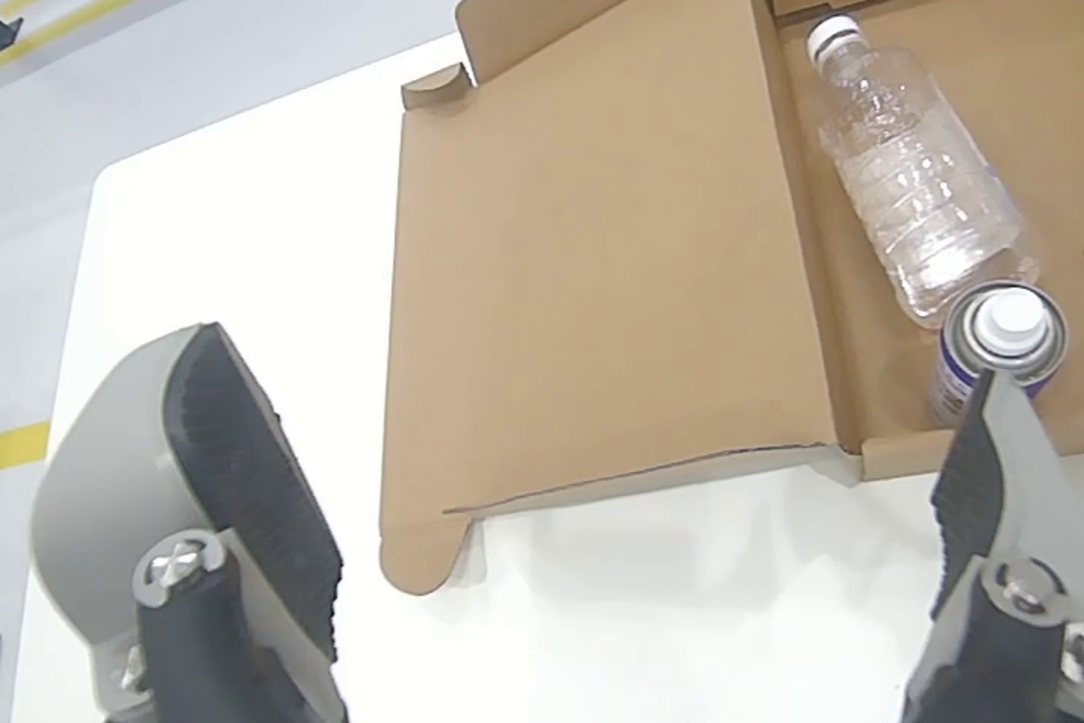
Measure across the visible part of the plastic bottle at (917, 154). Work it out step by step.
True span ~ 6.2 cm
Edge pixels: (846, 190), (968, 130)
Apparent span = sqrt((968 - 846)**2 + (190 - 130)**2) = 136 px
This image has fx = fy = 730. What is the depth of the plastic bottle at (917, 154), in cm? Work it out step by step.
Depth = focal length * true span / apparent span = 730 * 6.2 / 136 = 33.3 cm
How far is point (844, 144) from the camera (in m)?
0.371
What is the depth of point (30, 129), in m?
2.214
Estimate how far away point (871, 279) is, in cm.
39.0
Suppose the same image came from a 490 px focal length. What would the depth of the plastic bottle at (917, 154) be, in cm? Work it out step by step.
Depth = focal length * true span / apparent span = 490 * 6.2 / 136 = 22.3 cm
